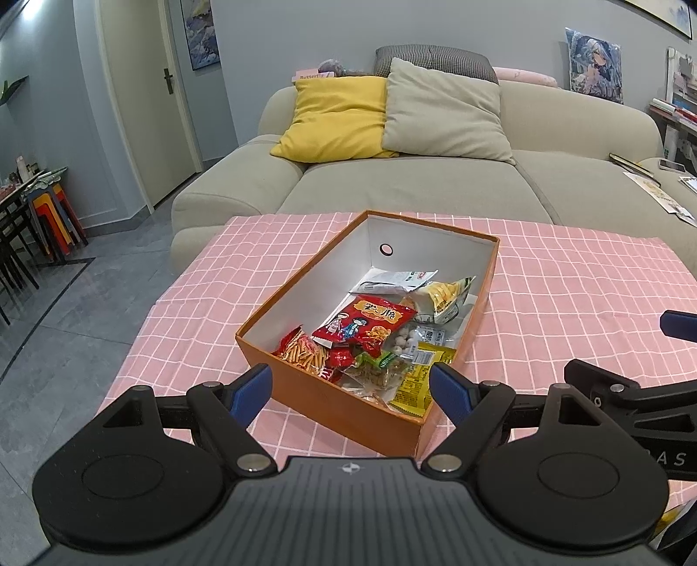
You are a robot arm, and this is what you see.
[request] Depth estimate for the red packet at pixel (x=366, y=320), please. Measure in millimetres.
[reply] Approx. 391mm
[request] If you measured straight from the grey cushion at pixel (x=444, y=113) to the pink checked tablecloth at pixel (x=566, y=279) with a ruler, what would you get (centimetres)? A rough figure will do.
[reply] Approx. 71cm
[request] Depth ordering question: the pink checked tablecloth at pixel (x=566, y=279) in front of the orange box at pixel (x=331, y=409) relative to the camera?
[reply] No
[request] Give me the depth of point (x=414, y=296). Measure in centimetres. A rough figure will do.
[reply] Approx. 43cm
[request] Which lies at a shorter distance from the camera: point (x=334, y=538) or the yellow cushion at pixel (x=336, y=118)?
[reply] Point (x=334, y=538)
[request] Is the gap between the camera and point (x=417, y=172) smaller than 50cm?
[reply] No
